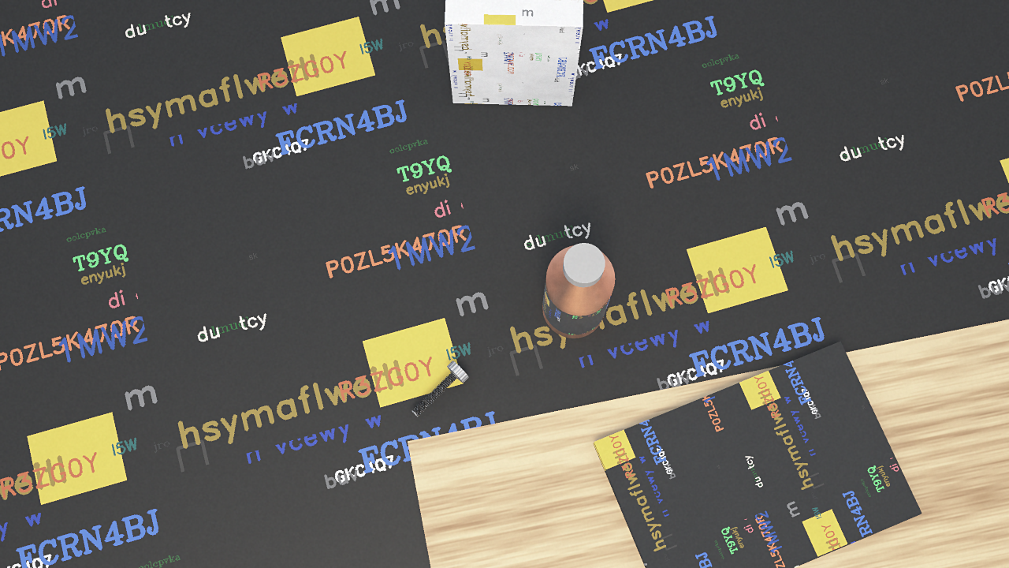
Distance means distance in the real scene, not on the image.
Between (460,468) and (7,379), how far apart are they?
0.38m

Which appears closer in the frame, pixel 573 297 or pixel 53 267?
pixel 573 297

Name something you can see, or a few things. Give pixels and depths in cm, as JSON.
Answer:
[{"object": "bolt", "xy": [442, 386], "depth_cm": 104.7}]

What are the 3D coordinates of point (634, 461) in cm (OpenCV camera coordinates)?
(10.5, 14.3, 103.4)

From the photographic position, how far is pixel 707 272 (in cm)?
108.2

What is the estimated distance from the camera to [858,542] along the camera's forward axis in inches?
40.51

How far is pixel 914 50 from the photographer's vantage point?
1.13m

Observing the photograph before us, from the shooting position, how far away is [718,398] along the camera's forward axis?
3.430 ft

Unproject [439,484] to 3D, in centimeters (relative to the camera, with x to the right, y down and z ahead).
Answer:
(-5.3, 16.2, 104.0)

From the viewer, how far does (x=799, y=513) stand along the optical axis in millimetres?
1024

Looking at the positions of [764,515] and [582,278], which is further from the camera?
[764,515]

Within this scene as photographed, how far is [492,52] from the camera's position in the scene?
1.01 meters

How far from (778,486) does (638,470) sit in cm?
11.3

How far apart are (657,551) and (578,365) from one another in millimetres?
162

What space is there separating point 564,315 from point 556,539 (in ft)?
0.60

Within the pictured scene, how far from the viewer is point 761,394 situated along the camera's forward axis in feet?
3.43

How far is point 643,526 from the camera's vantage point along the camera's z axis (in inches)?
40.22

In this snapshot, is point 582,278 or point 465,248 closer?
point 582,278
